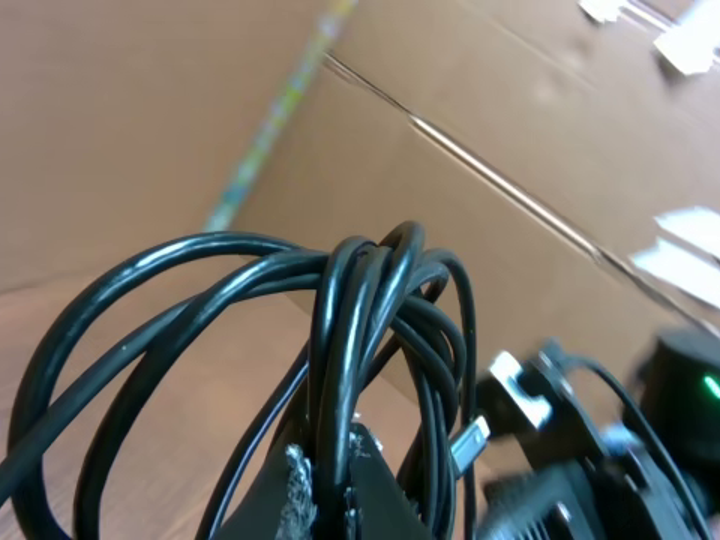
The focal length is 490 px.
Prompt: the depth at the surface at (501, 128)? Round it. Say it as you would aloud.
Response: Eighty-one centimetres.

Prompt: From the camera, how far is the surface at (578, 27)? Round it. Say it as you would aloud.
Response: Seventy-five centimetres.

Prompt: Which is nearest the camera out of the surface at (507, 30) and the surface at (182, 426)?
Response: The surface at (182, 426).

